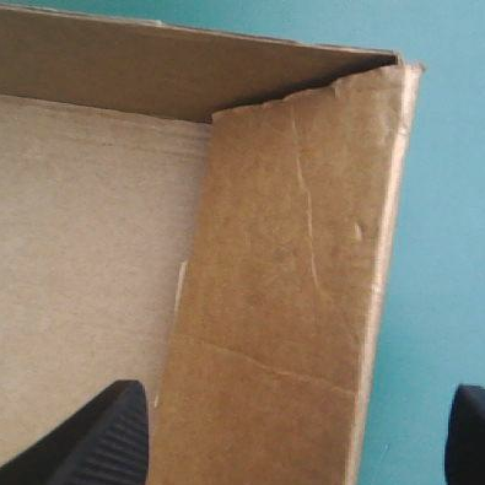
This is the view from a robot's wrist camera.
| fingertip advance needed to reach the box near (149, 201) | 14.8 cm |
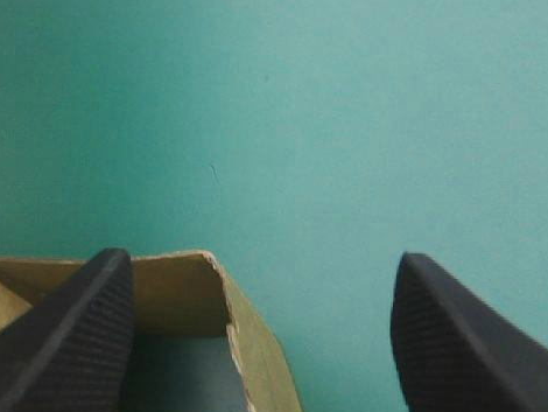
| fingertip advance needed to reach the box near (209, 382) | 19.9 cm |
